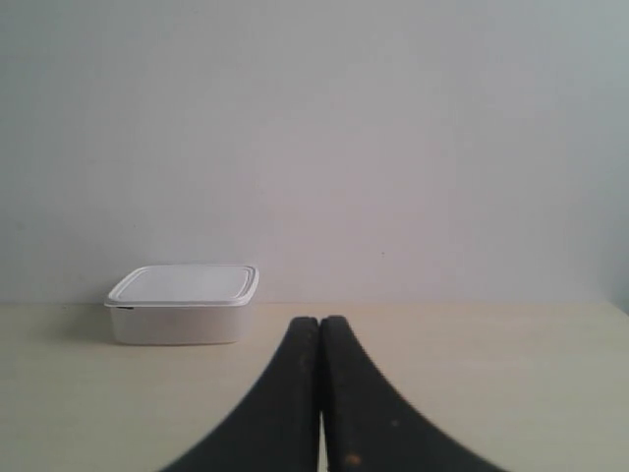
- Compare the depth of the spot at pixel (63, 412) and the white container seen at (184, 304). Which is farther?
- the white container seen at (184, 304)
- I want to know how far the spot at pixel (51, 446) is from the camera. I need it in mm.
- 418 millimetres
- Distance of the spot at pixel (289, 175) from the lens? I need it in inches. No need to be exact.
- 25 inches
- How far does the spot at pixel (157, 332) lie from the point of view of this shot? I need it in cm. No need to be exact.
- 58 centimetres
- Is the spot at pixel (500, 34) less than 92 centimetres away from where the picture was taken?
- yes
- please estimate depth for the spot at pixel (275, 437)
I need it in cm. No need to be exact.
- 7 centimetres
